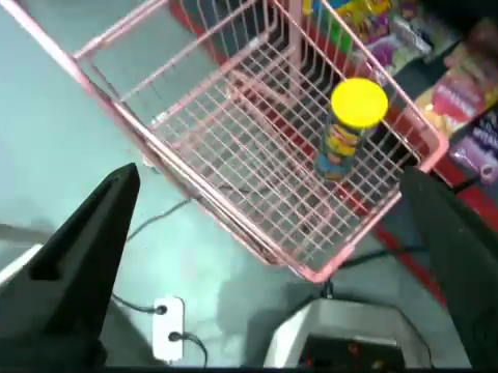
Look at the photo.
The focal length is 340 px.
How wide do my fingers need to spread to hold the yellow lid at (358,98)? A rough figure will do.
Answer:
Around 7 cm across.
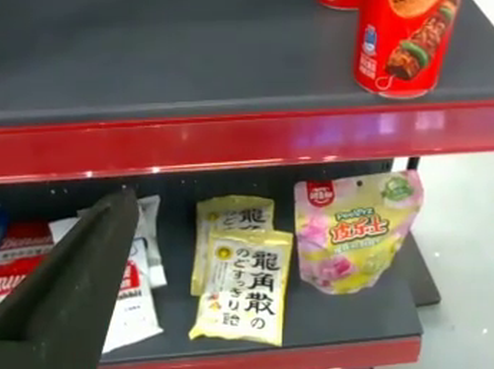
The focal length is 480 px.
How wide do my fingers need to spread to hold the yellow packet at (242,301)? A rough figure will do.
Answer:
Around 12 cm across.
